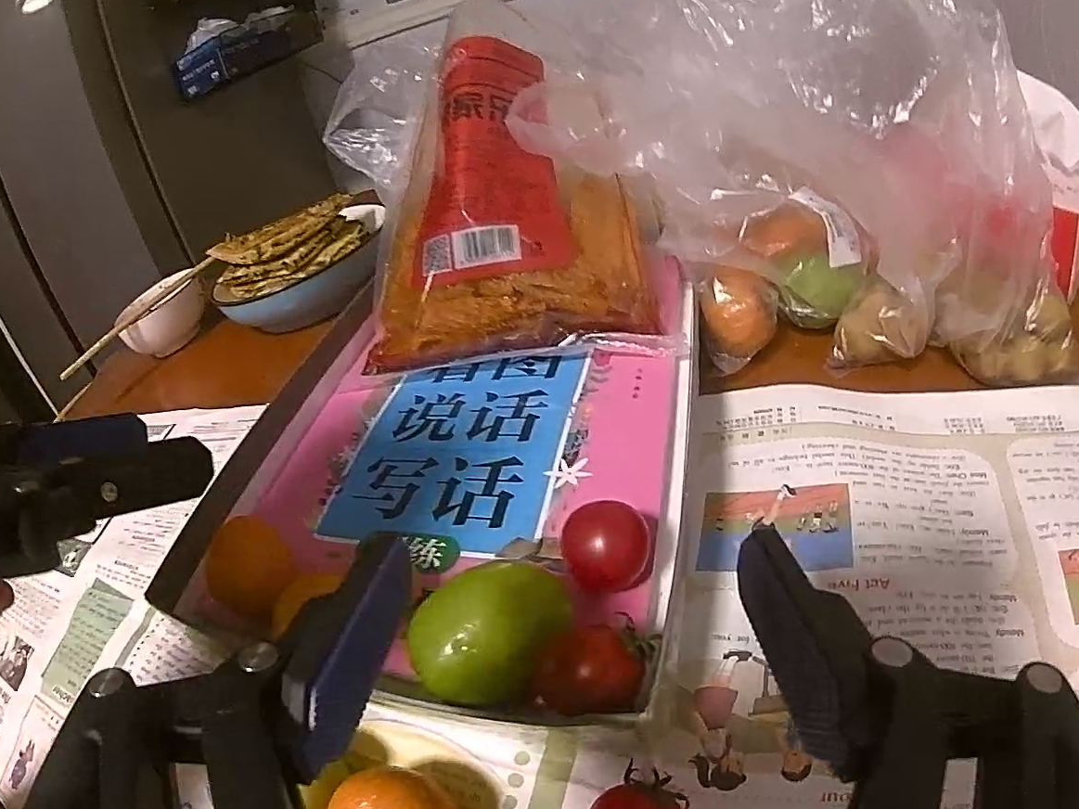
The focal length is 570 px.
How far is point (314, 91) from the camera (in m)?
1.18
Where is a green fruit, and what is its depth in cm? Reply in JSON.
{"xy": [473, 639], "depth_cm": 15.0}
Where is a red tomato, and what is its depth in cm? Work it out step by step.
Location: (608, 538)
Edges: (559, 545), (651, 545)
Size in the image = 651 - 559 = 92 px
Physical size ≈ 3.2 cm
Depth = focal length · physical size / size in the image = 570 · 3.2 / 92 = 19.8 cm
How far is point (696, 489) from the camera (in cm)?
24.0
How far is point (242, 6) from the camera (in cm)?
87.1
